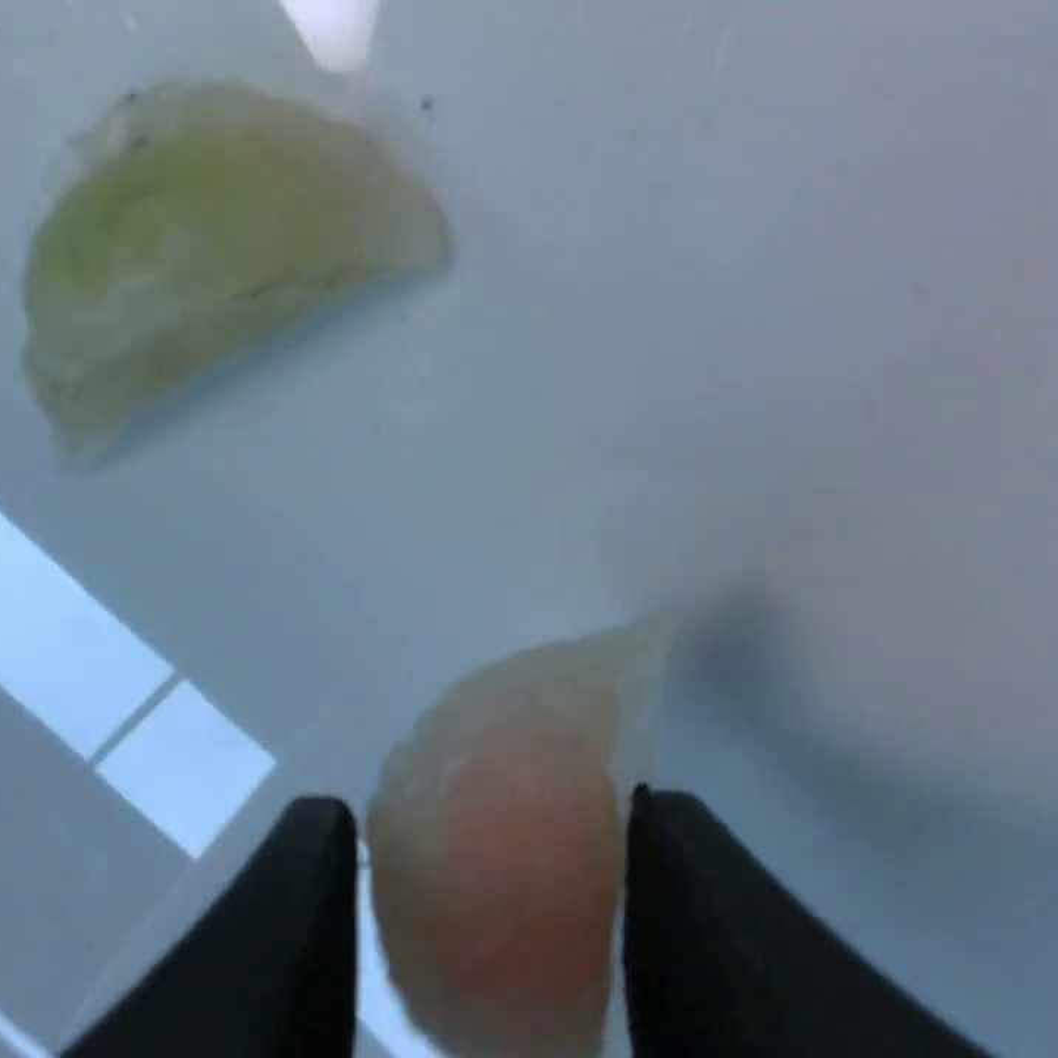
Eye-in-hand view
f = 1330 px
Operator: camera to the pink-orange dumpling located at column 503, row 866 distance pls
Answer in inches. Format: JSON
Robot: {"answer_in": 4.5}
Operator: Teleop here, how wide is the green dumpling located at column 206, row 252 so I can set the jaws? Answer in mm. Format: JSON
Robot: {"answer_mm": 31}
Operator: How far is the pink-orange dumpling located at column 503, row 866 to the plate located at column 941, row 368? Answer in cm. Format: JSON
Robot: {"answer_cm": 6.5}
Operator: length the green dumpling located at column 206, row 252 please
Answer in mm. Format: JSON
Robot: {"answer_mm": 45}
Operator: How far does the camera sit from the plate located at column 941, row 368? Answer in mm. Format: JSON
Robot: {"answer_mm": 132}
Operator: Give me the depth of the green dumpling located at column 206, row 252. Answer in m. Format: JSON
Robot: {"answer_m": 0.143}
